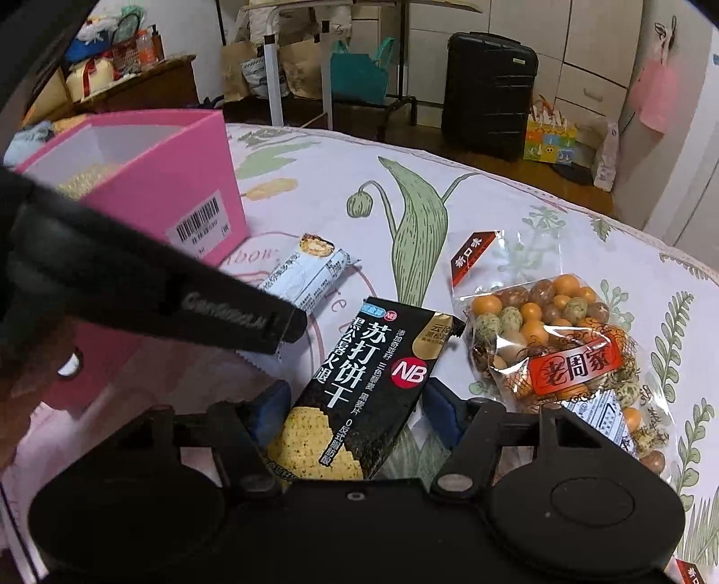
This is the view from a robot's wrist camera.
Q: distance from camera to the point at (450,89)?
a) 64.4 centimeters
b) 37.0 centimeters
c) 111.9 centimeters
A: c
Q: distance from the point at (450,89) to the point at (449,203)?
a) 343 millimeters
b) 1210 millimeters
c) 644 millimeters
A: b
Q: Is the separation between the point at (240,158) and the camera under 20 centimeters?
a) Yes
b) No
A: b
